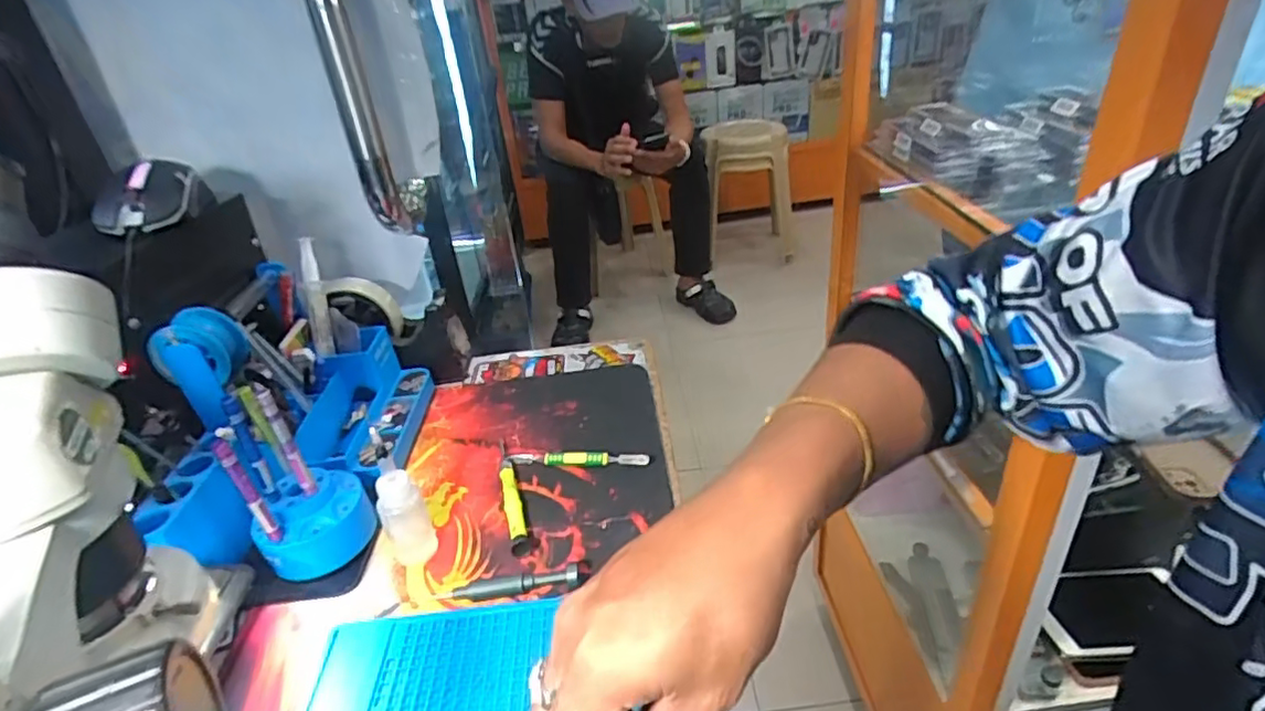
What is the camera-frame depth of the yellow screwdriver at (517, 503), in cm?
51.2
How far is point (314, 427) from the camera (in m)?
0.442
